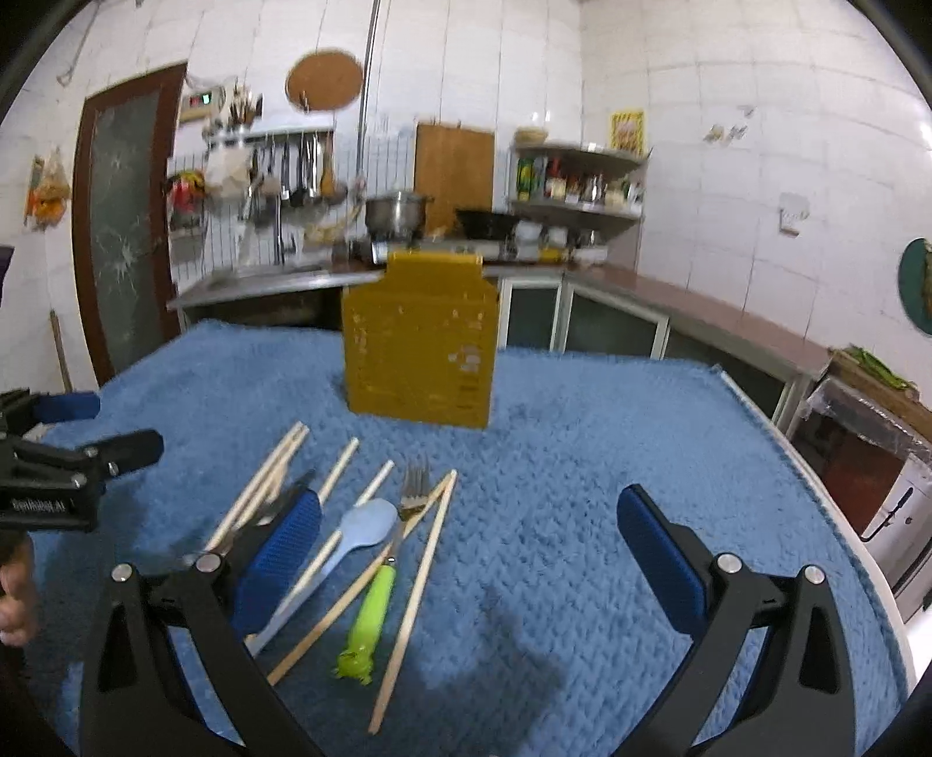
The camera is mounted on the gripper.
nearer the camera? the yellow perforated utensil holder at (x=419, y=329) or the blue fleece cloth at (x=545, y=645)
Going with the blue fleece cloth.

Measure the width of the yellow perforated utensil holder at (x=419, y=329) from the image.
About 14.8 cm across.

